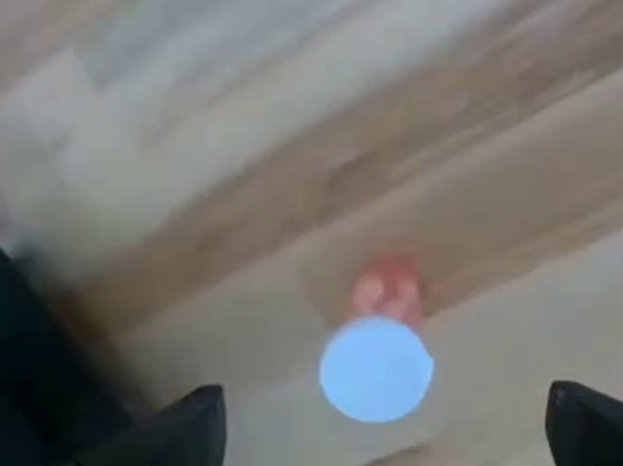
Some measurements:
how much further forward from fingertips to the reddish medicine bottle at column 378, row 361
Use cm. Format: JSON Answer: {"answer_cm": 2.7}
